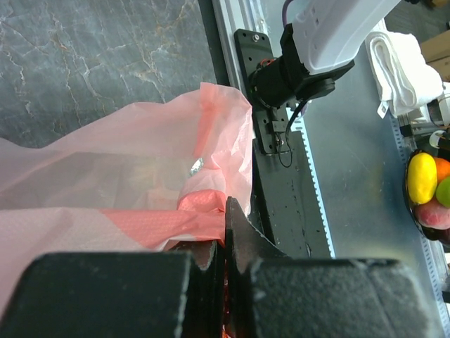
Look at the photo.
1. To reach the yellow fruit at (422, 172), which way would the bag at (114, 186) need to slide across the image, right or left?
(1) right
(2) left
(1)
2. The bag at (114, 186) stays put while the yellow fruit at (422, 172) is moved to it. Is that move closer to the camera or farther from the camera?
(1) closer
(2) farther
(1)
